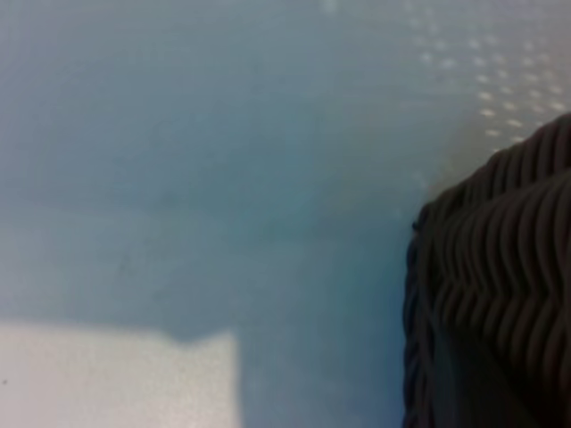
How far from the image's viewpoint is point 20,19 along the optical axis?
9.6cm

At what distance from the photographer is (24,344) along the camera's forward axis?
0.103 m

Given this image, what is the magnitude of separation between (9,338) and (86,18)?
2.82 inches

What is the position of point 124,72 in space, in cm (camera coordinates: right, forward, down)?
(-3.7, 10.4, -2.9)

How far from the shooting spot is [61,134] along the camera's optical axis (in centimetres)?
10.1

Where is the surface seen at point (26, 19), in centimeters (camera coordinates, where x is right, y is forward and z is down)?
(-5.5, 9.7, -3.8)

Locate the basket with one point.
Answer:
(495, 295)

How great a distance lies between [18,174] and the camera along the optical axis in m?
0.099

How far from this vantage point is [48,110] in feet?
0.327

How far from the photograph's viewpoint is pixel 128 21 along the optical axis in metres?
0.103

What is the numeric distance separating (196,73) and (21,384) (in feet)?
0.265

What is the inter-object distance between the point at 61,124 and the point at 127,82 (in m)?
0.017

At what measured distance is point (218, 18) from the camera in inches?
4.34

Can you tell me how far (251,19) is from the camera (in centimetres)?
11.3

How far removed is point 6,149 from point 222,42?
0.173 ft

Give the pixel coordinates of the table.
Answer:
[178,178]
